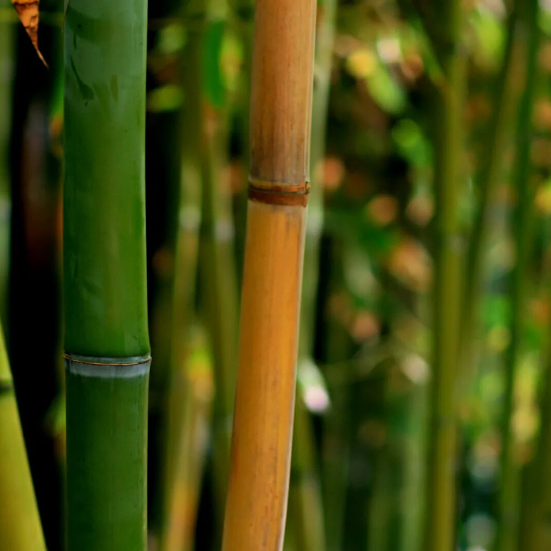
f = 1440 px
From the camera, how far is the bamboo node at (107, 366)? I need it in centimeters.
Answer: Approximately 70.7 centimetres.
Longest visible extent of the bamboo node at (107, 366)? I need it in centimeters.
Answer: Approximately 4.1 centimetres.
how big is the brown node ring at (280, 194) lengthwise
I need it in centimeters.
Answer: Approximately 3.0 centimetres.
